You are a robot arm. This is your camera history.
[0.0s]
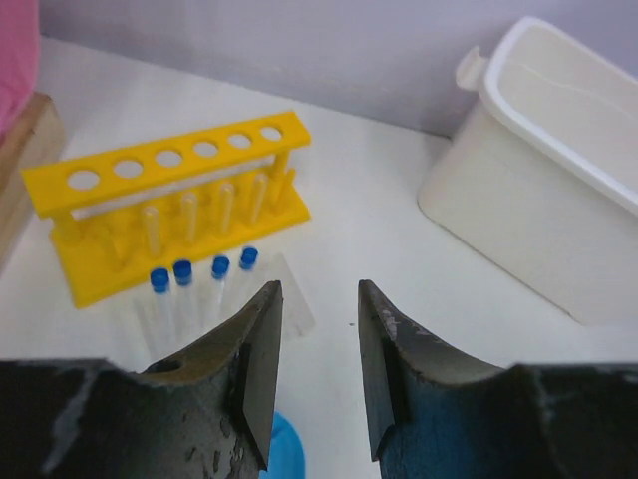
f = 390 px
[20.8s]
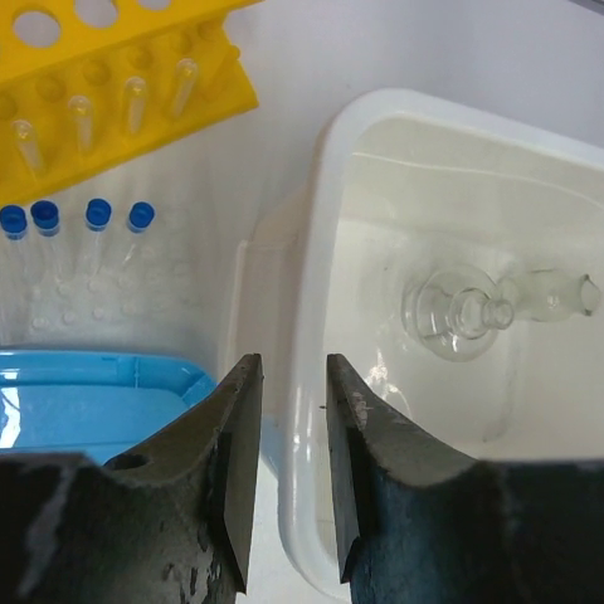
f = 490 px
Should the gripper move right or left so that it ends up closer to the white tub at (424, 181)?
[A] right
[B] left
A
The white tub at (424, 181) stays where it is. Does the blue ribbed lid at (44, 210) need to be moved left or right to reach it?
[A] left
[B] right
B
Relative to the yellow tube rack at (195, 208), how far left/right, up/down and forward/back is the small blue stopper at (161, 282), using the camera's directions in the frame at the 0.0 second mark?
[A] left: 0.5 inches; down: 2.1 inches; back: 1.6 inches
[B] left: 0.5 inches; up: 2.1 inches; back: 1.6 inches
A
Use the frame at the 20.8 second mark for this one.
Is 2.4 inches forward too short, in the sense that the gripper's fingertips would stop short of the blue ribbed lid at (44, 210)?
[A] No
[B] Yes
B
